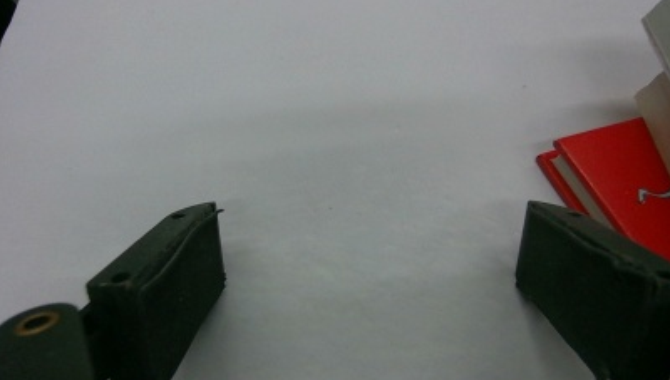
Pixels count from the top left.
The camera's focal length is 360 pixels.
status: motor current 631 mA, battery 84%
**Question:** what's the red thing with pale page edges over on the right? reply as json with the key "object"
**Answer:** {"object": "book"}

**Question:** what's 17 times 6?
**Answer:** it's 102

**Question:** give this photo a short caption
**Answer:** gripper over a mostly bare white surface

**Question:** Is distance camera to the red book seen at (x=632, y=184) smaller than 4 cm?
**Answer:** No.

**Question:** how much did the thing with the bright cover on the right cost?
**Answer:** i can't tell its price from a photo.

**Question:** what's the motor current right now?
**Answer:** the motor current is 631 mA.

